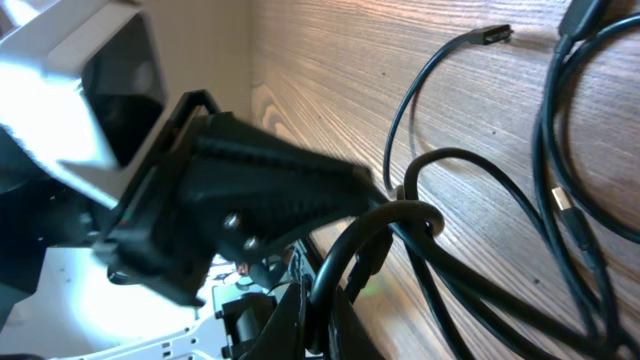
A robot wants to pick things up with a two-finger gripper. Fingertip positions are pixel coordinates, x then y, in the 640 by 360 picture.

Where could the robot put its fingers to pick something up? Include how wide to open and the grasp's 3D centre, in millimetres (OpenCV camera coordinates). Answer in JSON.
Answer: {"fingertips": [[448, 180], [450, 137]], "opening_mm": 32, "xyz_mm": [98, -15, 238]}

